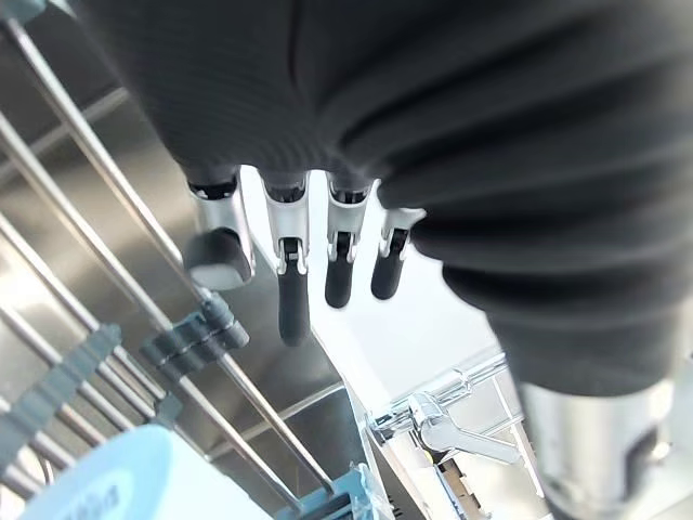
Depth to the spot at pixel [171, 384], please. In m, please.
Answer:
0.122 m or so.
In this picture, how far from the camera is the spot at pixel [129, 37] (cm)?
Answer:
5.5 cm, roughly.
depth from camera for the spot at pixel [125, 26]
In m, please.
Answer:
About 0.053 m from the camera.
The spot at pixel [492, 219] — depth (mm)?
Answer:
It's 60 mm away.
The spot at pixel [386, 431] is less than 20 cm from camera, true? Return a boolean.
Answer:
false
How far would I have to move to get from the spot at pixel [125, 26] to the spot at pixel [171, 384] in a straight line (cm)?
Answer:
Approximately 11.1 cm.
